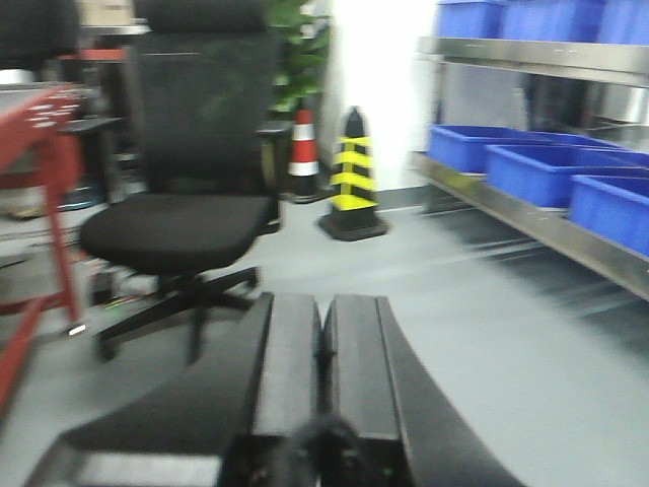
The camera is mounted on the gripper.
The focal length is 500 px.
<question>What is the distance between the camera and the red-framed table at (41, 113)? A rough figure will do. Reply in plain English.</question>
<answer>Looks like 1.4 metres.</answer>
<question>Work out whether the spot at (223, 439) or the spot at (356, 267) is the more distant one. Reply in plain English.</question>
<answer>The spot at (356, 267), I'd say.</answer>
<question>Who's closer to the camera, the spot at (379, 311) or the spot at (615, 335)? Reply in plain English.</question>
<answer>Closer: the spot at (379, 311)</answer>
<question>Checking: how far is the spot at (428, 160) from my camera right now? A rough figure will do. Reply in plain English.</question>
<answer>That's 2.4 metres.</answer>
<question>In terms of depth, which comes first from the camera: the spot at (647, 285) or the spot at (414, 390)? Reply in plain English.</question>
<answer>The spot at (414, 390) is nearer the lens.</answer>
